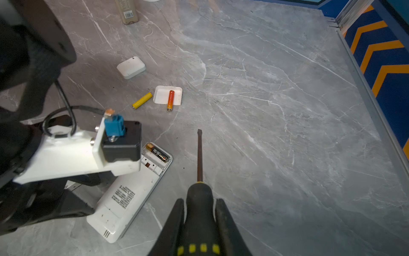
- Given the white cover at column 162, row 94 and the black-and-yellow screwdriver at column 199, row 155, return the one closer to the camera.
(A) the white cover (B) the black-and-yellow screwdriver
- B
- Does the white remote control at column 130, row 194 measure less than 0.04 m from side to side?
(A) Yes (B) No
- B
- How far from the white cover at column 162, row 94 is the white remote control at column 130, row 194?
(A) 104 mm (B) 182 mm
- B
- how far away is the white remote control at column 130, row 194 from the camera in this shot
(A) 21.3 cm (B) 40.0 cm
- A
